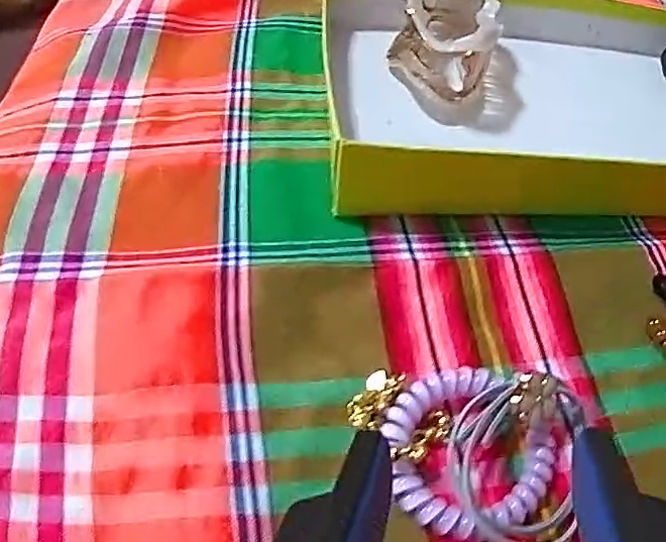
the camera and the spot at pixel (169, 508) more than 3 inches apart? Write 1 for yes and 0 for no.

1

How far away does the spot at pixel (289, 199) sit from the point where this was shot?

9 inches

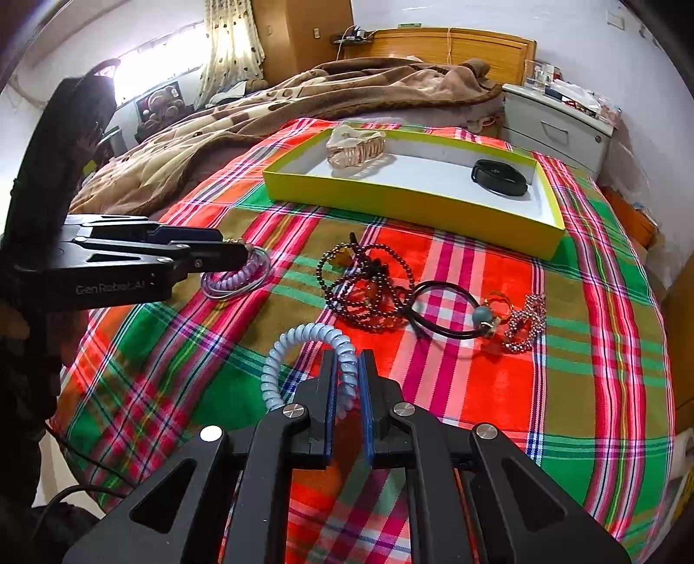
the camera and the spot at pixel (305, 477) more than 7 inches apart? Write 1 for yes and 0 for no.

0

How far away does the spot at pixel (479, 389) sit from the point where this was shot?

5 inches

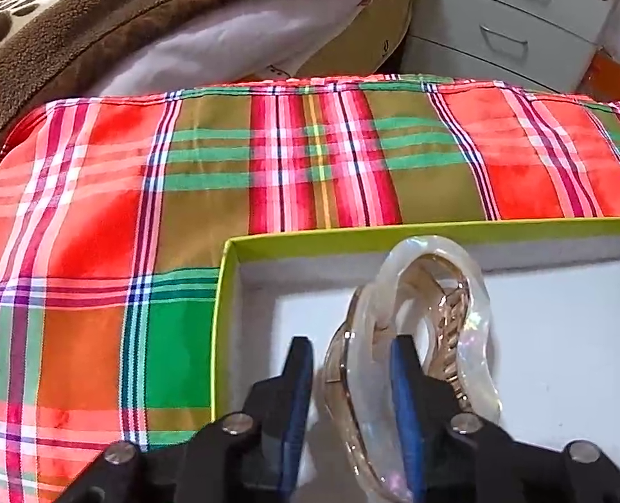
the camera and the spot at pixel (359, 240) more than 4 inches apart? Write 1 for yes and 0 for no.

1

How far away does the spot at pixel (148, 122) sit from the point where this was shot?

8 inches

